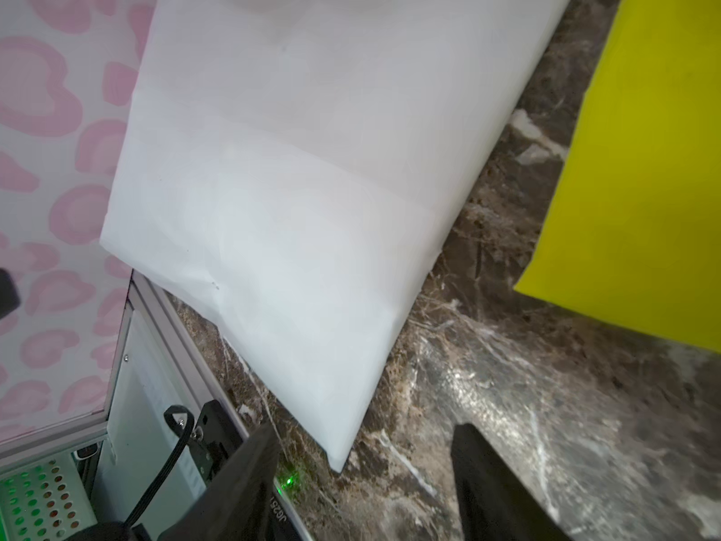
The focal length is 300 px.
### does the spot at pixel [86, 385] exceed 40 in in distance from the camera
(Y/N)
N

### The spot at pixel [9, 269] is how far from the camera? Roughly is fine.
It's 12 in away.

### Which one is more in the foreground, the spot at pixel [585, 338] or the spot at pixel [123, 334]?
It's the spot at pixel [585, 338].

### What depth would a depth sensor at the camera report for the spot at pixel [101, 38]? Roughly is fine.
About 10 in from the camera.

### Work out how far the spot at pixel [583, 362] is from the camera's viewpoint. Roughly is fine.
I'd estimate 5 in.

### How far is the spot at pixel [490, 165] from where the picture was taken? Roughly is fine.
I'd estimate 6 in.

